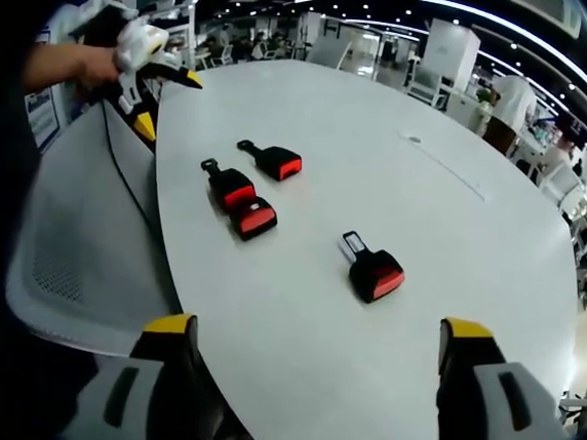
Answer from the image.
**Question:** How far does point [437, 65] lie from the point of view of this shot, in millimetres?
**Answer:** Close to 2690mm.

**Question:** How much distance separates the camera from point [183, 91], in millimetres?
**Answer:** 822mm.

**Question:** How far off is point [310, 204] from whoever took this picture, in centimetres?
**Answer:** Around 30.8cm.

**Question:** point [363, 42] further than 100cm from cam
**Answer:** yes

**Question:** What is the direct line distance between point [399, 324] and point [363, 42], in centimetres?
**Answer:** Roughly 533.1cm.

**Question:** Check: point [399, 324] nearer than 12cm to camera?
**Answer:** no

